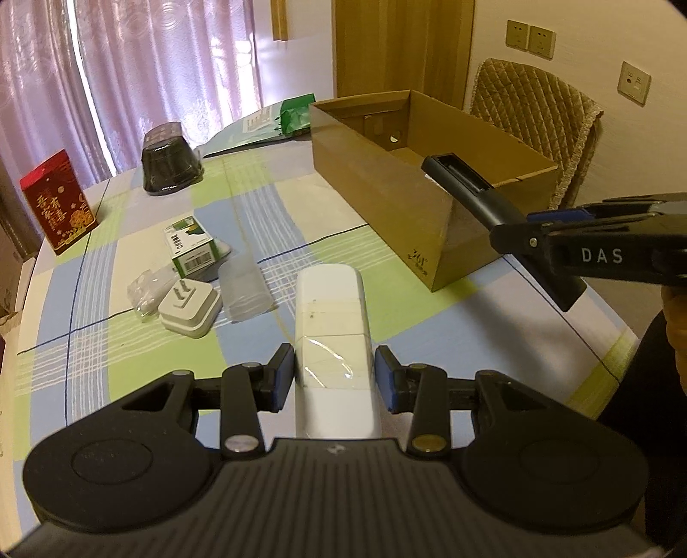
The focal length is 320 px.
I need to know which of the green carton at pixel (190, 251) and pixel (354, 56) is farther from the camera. pixel (354, 56)
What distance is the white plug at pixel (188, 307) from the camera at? 12.5 inches
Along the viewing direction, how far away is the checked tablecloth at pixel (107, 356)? 11.7 inches
